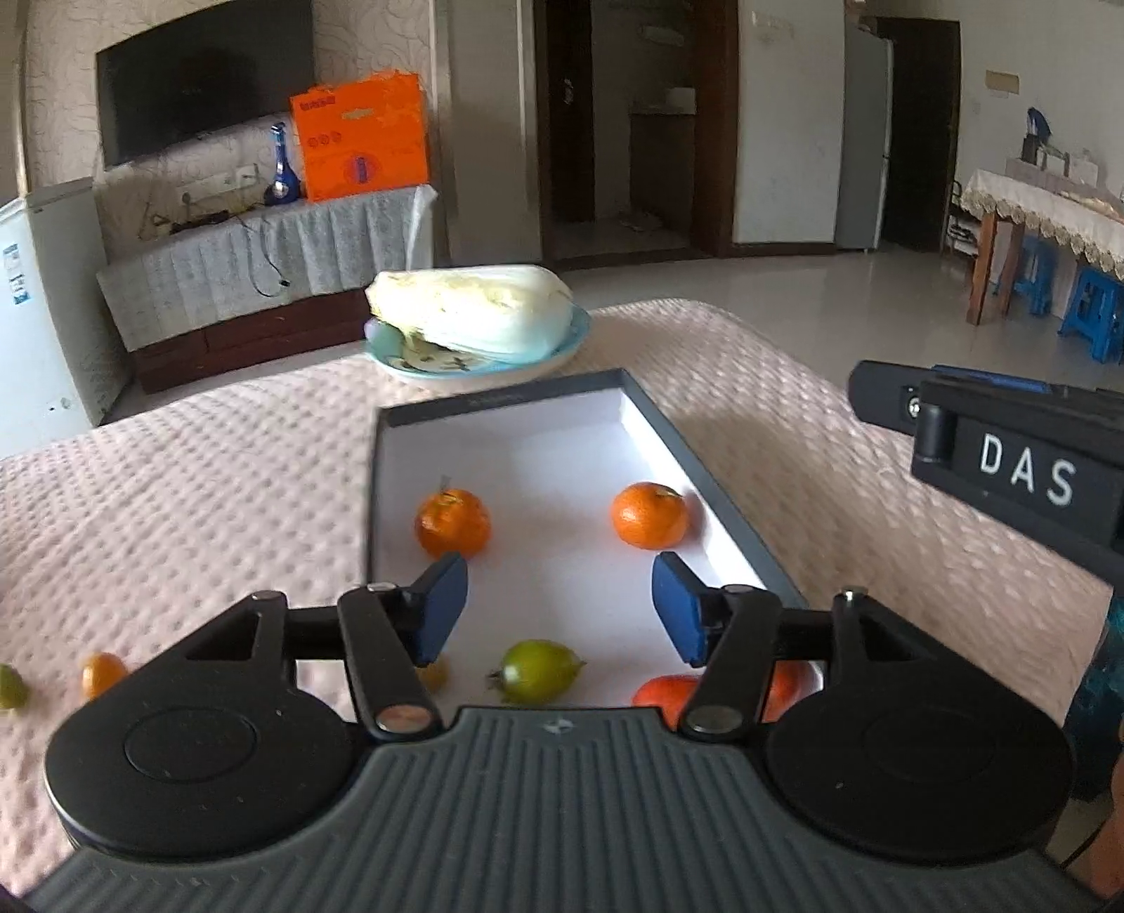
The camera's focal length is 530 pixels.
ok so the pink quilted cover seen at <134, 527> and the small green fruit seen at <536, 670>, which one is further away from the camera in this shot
The pink quilted cover.
